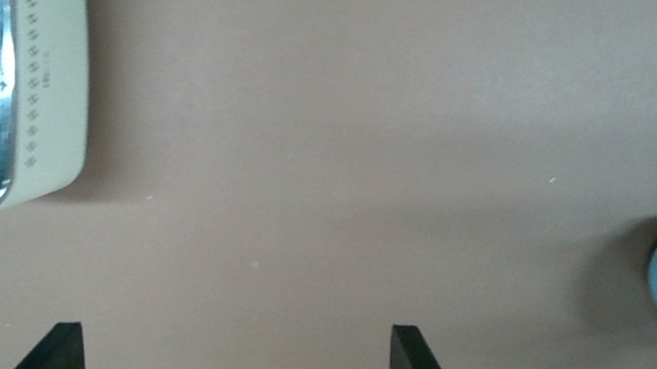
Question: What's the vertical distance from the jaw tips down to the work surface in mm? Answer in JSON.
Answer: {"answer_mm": 416}

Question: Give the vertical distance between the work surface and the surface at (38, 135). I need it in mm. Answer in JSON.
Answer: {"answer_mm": 134}

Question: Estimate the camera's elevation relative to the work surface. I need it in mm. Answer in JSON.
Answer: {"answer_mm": 574}

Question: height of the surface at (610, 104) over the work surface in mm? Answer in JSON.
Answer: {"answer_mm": 0}

